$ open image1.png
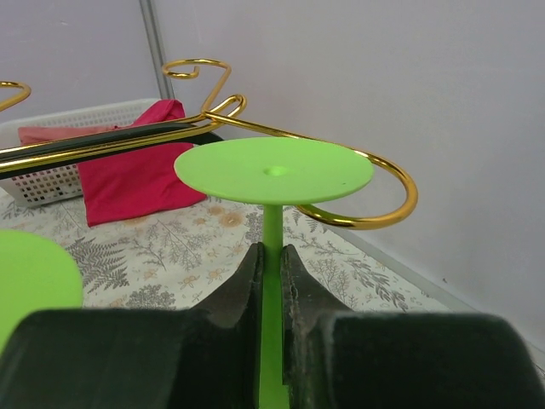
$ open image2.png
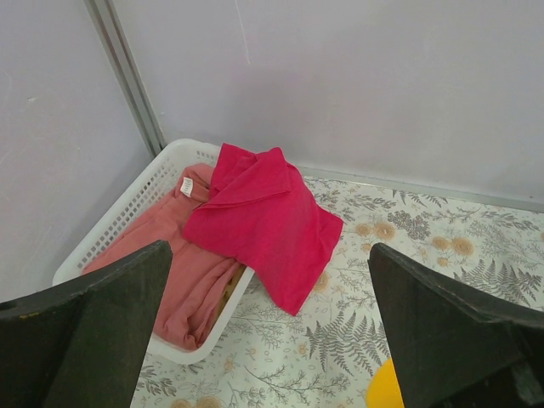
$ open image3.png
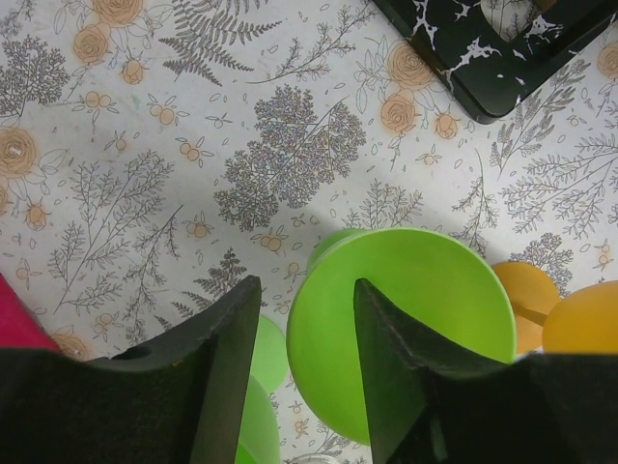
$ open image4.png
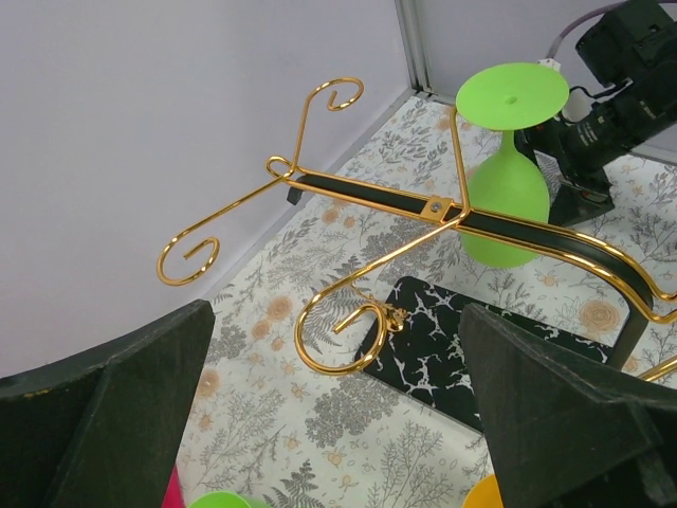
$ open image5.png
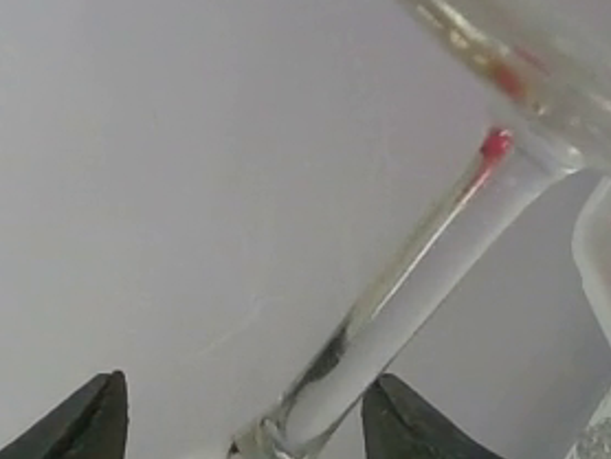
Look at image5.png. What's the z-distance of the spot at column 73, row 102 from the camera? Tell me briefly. Somewhere near 66.2 centimetres.
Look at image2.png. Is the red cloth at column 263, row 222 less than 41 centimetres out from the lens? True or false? False.
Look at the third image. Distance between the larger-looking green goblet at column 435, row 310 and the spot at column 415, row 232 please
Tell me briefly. Roughly 3.6 centimetres.
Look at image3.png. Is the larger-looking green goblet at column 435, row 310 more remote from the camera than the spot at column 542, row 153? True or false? False.
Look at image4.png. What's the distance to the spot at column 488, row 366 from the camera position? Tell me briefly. 12.2 centimetres or so.
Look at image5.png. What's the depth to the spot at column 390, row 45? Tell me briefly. Somewhere near 68.1 centimetres.
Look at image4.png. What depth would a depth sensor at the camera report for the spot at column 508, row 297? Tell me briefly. About 50.8 centimetres from the camera.
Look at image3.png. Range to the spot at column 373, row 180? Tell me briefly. Roughly 29.8 centimetres.
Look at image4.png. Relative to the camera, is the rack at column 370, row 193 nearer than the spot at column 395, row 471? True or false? True.
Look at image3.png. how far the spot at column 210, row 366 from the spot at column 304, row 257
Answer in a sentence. They're about 22.0 centimetres apart.
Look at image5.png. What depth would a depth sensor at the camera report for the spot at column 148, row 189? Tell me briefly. Roughly 69.8 centimetres.
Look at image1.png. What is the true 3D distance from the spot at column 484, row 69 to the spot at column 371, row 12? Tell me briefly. 14.5 centimetres
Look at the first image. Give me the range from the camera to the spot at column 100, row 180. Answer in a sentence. That's 58.0 centimetres.
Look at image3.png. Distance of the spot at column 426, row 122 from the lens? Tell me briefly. About 29.6 centimetres from the camera.
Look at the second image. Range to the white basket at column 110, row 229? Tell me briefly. Around 54.3 centimetres.
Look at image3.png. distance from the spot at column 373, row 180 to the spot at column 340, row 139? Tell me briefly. Looks like 4.1 centimetres.
